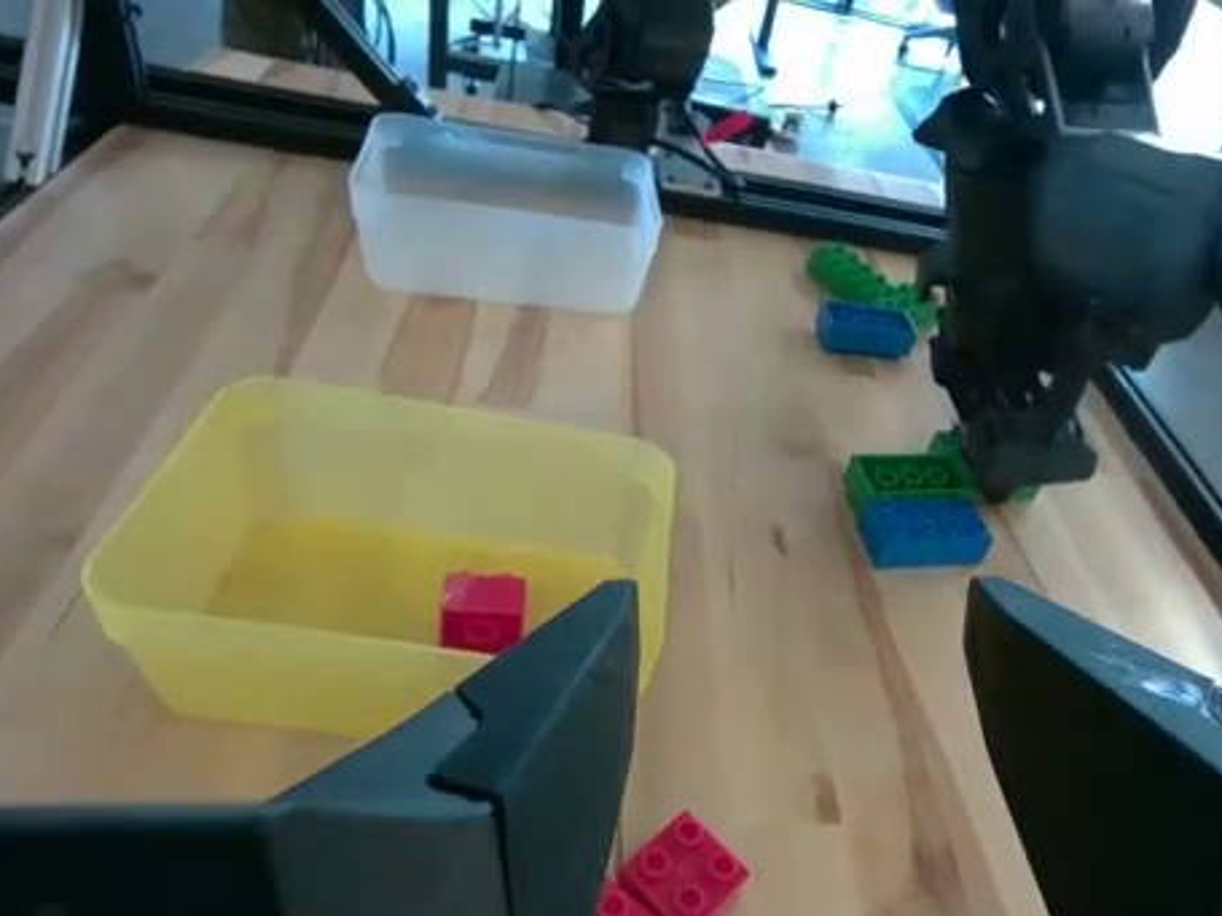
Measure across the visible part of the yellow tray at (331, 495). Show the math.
Physical size ≈ 13.5 cm
Endpoints: (356, 734), (400, 401)
Size in pixels = sqrt((400 - 356)^2 + (734 - 401)^2) = 336 px
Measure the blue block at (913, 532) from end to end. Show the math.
Physical size ≈ 6.7 cm
Endpoints: (860, 534), (987, 530)
Size in pixels = sqrt((987 - 860)^2 + (534 - 530)^2) = 127 px
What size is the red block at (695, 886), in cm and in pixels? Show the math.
Physical size ≈ 3.4 cm
Endpoints: (649, 840), (724, 914)
Size in pixels = sqrt((724 - 649)^2 + (914 - 840)^2) = 105 px
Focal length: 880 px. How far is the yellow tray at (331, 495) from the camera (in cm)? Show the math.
Depth = focal length * physical size / size in pixels = 880 * 13.5 / 336 = 35.4 cm
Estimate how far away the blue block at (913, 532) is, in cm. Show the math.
Depth = focal length * physical size / size in pixels = 880 * 6.7 / 127 = 46.4 cm
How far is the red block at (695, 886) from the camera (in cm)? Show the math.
Depth = focal length * physical size / size in pixels = 880 * 3.4 / 105 = 28.5 cm
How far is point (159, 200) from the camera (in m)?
0.564
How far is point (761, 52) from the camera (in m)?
3.788
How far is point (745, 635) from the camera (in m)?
0.399
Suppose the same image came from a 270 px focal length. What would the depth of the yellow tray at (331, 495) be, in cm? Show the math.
Depth = focal length * physical size / size in pixels = 270 * 13.5 / 336 = 10.8 cm
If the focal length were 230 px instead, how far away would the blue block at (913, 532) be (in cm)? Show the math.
Depth = focal length * physical size / size in pixels = 230 * 6.7 / 127 = 12.1 cm
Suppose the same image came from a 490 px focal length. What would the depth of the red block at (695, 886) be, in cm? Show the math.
Depth = focal length * physical size / size in pixels = 490 * 3.4 / 105 = 15.9 cm
